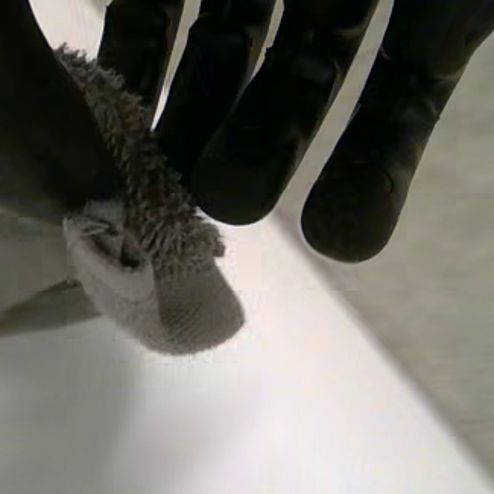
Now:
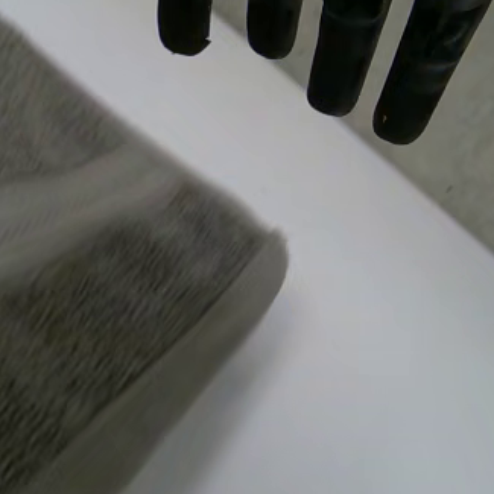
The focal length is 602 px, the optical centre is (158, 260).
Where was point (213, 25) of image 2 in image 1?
hidden
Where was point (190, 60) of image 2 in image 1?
hidden
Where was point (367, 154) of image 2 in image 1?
[383, 366]
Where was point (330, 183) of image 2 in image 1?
[339, 404]
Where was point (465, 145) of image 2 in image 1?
[490, 379]
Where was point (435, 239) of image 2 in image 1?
[445, 482]
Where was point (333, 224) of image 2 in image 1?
[335, 460]
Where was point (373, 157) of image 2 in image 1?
[389, 370]
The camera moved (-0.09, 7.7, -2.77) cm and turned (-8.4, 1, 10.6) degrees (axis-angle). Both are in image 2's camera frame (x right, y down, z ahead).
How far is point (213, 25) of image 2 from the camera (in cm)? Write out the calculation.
Same point in image 1: hidden, so can't triangulate
Depth: about 58.3 cm
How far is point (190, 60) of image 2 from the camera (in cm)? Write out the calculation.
Same point in image 1: hidden, so can't triangulate
Depth: about 51.0 cm
